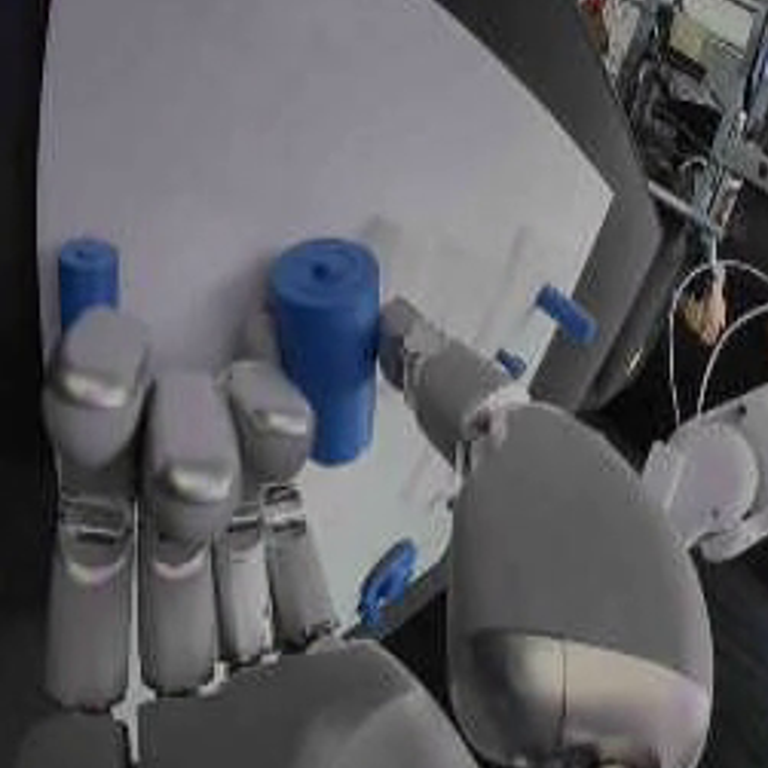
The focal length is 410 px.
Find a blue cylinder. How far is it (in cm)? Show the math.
Pixel: (335, 347)
Opposite edges: (276, 353), (377, 353)
Size in pixels = 377 - 276 = 101 px
Actual size ≈ 3.1 cm
Depth = focal length × actual size / size in pixels = 410 × 3.1 / 101 = 12.6 cm
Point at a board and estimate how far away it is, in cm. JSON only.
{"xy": [295, 78], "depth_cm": 9.7}
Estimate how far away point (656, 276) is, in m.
1.069
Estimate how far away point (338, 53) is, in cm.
10.0
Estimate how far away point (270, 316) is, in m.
0.131
